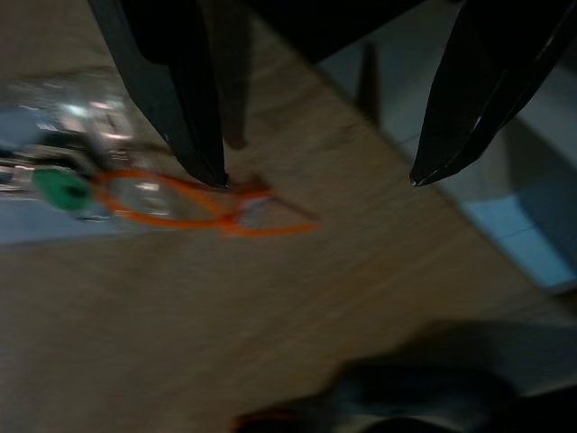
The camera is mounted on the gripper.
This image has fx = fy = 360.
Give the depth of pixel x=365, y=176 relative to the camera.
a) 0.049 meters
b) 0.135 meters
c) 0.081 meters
b
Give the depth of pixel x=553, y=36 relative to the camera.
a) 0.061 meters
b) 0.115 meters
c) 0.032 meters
a
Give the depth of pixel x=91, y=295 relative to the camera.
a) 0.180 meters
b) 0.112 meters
a
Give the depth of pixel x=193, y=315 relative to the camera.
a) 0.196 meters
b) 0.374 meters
a
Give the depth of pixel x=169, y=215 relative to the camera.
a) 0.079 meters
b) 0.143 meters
b
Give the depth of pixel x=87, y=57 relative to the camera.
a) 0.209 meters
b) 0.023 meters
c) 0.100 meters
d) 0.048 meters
c
